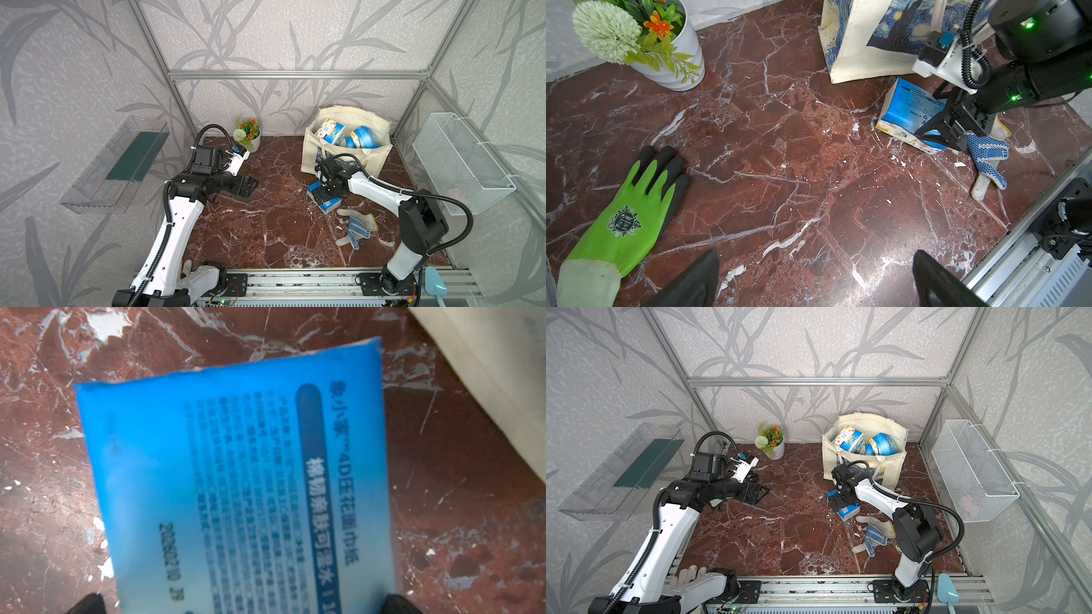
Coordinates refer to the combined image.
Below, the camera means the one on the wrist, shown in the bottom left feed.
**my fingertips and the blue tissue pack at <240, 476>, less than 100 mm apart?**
yes

